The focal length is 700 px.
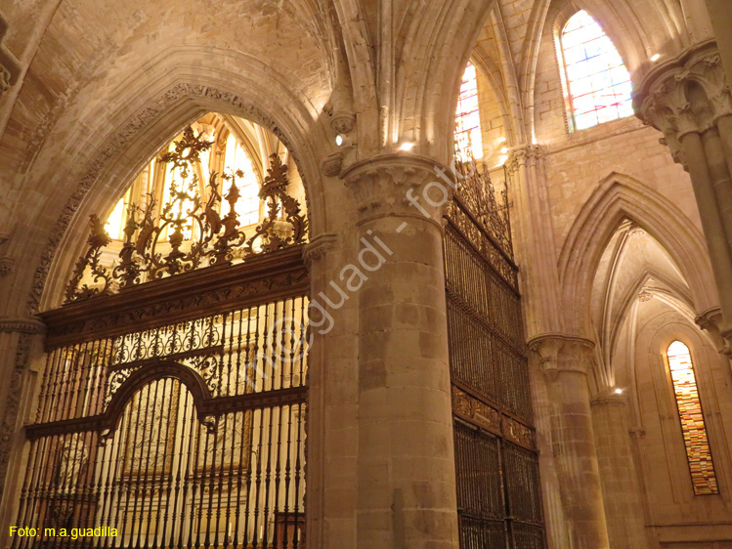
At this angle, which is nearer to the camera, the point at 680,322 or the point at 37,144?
the point at 37,144

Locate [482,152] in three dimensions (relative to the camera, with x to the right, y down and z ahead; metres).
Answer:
(2.27, -2.37, 13.72)

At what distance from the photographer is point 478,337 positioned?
9.64 m

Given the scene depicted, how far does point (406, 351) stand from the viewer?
22.6 feet

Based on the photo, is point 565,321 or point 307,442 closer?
point 307,442

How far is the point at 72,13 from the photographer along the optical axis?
419 inches

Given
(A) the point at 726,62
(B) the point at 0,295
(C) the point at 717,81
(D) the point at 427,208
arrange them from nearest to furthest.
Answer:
(A) the point at 726,62
(C) the point at 717,81
(D) the point at 427,208
(B) the point at 0,295

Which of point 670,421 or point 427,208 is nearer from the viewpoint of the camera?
point 427,208

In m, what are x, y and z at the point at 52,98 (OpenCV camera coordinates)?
(-4.97, -2.80, 11.17)

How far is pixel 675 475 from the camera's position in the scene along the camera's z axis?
19.8m

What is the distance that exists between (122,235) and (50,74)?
7.07m

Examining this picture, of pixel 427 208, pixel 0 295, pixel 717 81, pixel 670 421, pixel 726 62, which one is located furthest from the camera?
pixel 670 421

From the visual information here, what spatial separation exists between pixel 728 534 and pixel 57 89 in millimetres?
18991

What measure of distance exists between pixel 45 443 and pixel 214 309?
3.32 m

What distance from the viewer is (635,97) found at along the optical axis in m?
7.16

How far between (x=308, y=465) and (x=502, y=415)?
11.7 ft

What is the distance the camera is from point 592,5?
867cm

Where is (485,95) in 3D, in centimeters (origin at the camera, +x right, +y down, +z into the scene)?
(238, -359, 1408)

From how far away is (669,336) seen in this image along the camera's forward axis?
21290 millimetres

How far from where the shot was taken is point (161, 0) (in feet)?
35.5

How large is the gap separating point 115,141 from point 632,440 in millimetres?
16530

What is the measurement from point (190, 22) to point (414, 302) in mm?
6315

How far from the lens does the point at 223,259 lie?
31.5 ft
